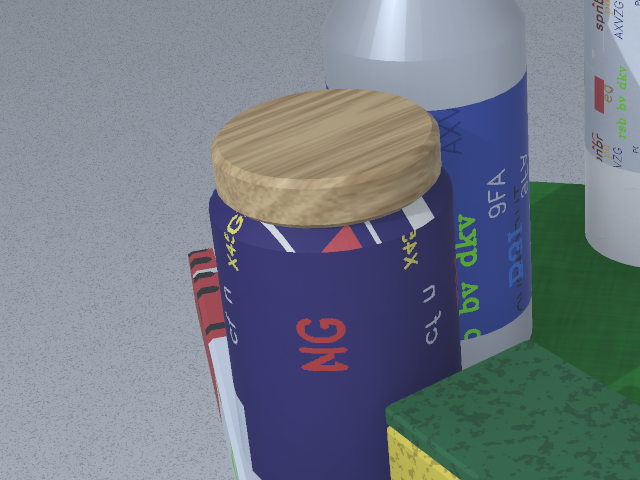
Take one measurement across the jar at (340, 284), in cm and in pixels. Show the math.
True size ~ 6.9 cm
Opposite edges: (220, 291), (456, 279)
Size in pixels = sqrt((456 - 220)**2 + (291 - 279)**2) = 236 px
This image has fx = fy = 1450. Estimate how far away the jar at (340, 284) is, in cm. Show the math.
Depth = focal length * true size / size in pixels = 1450 * 6.9 / 236 = 42.4 cm
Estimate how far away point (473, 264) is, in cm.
48.1
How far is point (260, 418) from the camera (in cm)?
43.7
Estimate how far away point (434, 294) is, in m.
0.418
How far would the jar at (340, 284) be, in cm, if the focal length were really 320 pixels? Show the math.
Depth = focal length * true size / size in pixels = 320 * 6.9 / 236 = 9.4 cm
